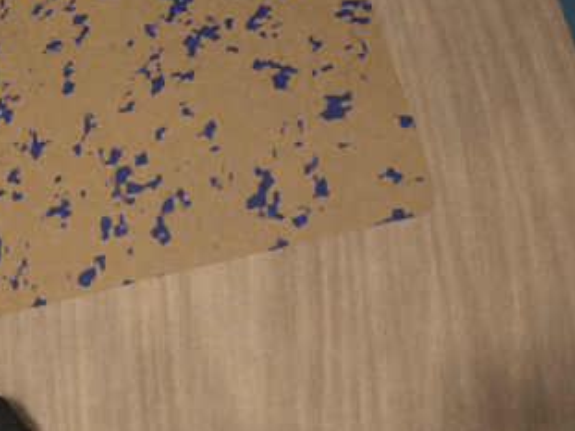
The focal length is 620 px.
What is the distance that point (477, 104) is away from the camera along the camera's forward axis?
236mm

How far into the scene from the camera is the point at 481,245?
0.219 metres

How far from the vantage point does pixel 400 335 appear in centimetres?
21.3

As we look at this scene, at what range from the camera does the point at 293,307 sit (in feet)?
0.727

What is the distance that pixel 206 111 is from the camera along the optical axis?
0.824 ft

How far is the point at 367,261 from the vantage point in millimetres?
223
